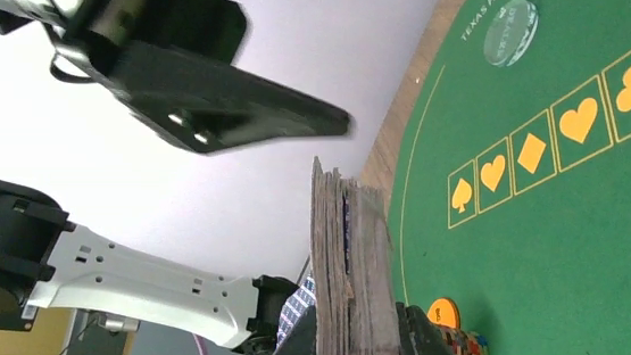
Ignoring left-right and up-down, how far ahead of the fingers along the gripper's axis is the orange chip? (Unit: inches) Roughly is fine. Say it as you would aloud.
Nine inches
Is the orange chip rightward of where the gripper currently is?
Yes
